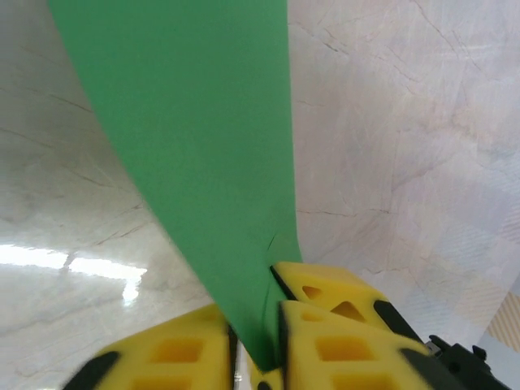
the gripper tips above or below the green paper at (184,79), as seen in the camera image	Below
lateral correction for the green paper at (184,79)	Left
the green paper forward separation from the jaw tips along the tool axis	4.7 cm
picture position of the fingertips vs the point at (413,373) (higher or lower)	Higher
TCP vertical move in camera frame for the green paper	Up
